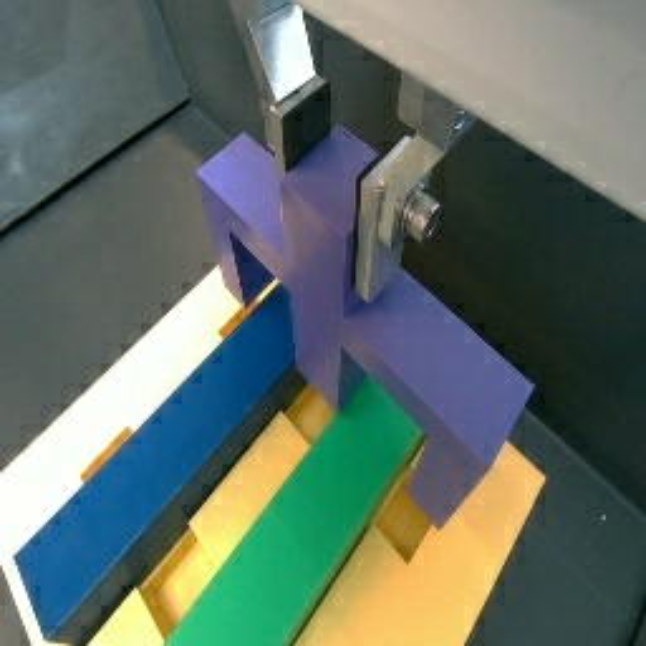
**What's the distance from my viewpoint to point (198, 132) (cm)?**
Point (198, 132) sits about 44.8 cm away.

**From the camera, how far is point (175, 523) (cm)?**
About 20.7 cm from the camera.

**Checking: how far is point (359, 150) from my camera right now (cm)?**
Looks like 14.3 cm.

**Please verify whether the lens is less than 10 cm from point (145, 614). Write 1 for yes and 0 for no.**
0

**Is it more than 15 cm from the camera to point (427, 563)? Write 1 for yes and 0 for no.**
1

